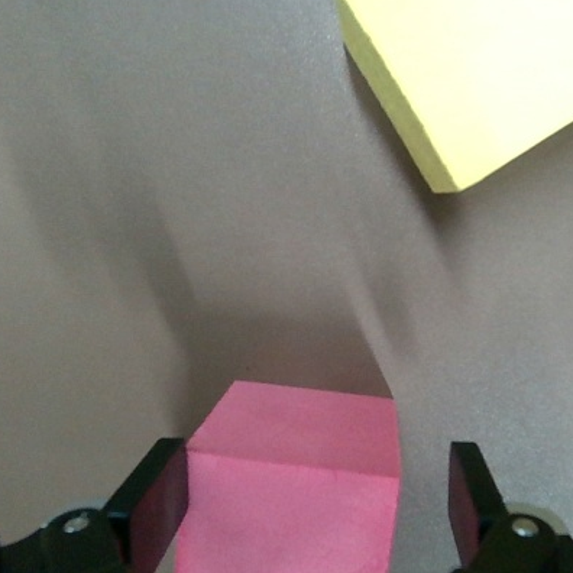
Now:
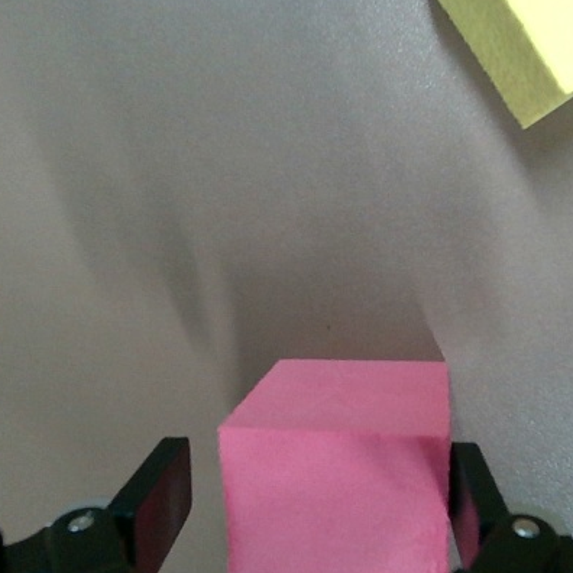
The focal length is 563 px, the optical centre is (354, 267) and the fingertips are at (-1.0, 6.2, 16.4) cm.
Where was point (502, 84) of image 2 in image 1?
[414, 154]
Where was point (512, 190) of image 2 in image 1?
[424, 245]
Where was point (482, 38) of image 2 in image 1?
[395, 114]
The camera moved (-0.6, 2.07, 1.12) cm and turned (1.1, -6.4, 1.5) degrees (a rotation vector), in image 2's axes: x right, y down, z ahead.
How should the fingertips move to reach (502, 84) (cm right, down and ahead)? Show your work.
Same point in image 1: (414, 154)
Lens distortion: small
Without the rotation = (414, 154) rotated by (-1.1, 6.4, -1.5) degrees = (475, 161)
Parallax in y = 161 - 84 = 77 px
Pixels from centre = 161 - 267 = -106 px
Depth = (focal length * move down - pixels from centre * move ahead) / parallax = (563 * 2.07 - (-106) * 1.12) / 77 = (1165.41 - (-118.72)) / 77 = 1284.13 / 77 = 16.7 cm
Right of the camera = (x - centre x) * depth / focal length = (502 - 354) * 16.7 / 563 = 4.4 cm
Down from the camera = (y - centre y) * depth / focal length = (84 - 267) * 16.7 / 563 = -5.4 cm
Offset = (right, down, depth) - fingertips = (4.4, -5.4, 16.7) - (-1.0, 6.2, 16.4) = (5.4, -11.6, 0.3) cm
Between the fingers? no
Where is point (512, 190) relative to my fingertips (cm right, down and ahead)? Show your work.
Same point in image 1: (424, 245)
Lens distortion: small
Without the rotation = (424, 245) rotated by (-1.1, 6.4, -1.5) degrees = (488, 253)
Parallax in y = 253 - 190 = 63 px
Pixels from centre = 253 - 267 = -14 px
Depth = (focal length * move down - pixels from centre * move ahead) / parallax = (563 * 2.07 - (-14) * 1.12) / 63 = (1165.41 - (-15.68)) / 63 = 1181.09 / 63 = 18.7 cm
Right of the camera = (x - centre x) * depth / focal length = (512 - 354) * 18.7 / 563 = 5.2 cm
Down from the camera = (y - centre y) * depth / focal length = (190 - 267) * 18.7 / 563 = -2.6 cm
Offset = (right, down, depth) - fingertips = (5.2, -2.6, 18.7) - (-1.0, 6.2, 16.4) = (6.2, -8.8, 2.3) cm
Between the fingers? no
